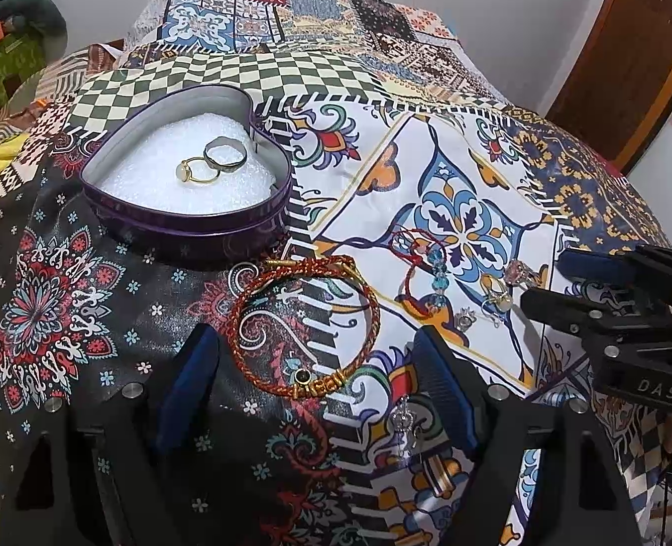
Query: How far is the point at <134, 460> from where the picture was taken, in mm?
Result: 46 millimeters
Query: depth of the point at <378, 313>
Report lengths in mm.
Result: 133 millimeters
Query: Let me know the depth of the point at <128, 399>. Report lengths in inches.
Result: 2.5 inches
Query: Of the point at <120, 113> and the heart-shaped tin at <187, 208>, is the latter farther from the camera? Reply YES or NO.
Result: NO
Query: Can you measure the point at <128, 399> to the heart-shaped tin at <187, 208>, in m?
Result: 0.078 meters
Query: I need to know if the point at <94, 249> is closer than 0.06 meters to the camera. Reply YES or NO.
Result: NO
